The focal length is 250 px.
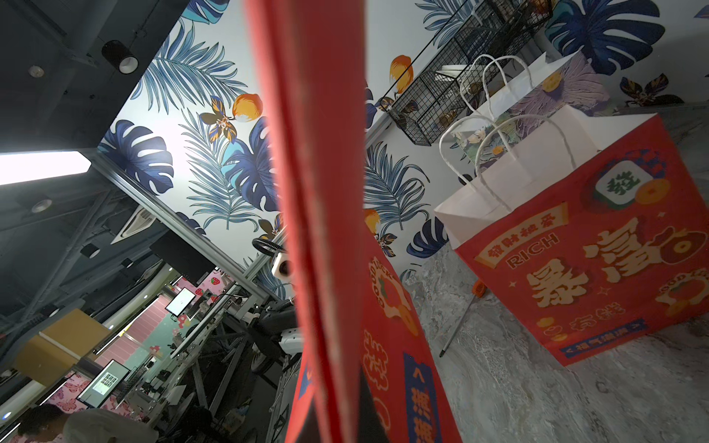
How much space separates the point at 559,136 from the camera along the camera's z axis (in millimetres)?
323

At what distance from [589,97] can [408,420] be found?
556 mm

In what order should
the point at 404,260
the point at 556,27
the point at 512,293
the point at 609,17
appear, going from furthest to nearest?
the point at 404,260 > the point at 556,27 > the point at 609,17 > the point at 512,293

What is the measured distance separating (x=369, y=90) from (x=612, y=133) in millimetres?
547

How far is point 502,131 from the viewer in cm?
46.6

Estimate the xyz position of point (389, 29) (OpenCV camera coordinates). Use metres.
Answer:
(0.122, -0.462, 0.654)

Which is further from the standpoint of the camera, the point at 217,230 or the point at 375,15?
the point at 217,230

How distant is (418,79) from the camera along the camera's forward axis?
66.7 centimetres

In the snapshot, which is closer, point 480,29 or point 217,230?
point 480,29

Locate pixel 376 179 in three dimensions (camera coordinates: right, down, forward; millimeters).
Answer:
(102, -109, 781)

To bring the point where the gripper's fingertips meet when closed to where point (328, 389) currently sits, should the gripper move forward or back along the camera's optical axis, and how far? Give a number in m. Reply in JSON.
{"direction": "back", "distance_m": 0.025}

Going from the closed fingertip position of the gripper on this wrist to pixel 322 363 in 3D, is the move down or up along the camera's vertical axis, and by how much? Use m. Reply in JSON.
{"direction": "up", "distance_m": 0.022}

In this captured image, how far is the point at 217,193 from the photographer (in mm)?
754

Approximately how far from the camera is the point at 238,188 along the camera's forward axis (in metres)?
0.753

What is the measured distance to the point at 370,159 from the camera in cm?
76.1

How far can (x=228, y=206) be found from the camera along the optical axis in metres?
0.768

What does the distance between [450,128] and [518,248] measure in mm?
376

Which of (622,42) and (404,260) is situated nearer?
(622,42)

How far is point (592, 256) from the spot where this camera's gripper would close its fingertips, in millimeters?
350

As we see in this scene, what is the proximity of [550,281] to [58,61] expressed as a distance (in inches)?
113.07

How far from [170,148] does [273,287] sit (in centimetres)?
50.6

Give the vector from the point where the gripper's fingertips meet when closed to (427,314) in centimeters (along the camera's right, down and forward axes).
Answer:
(22.0, 18.8, 55.3)

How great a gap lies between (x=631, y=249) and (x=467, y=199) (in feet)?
0.587

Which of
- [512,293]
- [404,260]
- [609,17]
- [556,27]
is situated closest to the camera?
[512,293]

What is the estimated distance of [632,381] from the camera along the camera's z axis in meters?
0.313

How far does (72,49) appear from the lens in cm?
170.0

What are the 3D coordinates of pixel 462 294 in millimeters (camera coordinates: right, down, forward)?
(290, 178, 606)
